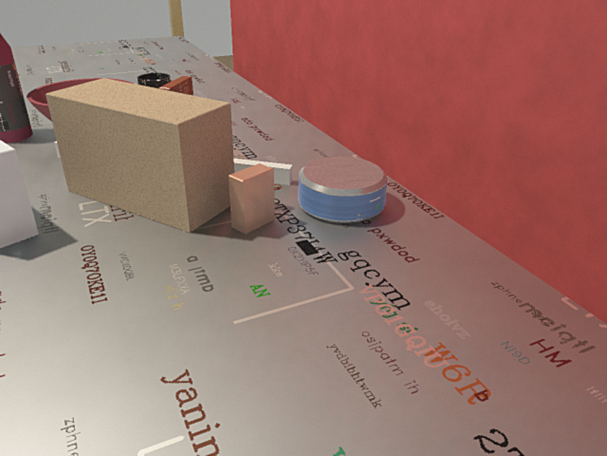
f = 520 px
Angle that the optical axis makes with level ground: 30°
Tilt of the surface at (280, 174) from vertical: 0°
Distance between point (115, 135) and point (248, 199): 0.131m
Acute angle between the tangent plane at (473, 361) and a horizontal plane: 0°
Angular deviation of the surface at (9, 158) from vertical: 0°
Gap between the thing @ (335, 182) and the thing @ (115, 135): 0.061m
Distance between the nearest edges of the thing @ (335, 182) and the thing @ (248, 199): 0.030m
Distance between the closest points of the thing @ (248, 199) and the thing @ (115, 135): 0.026m
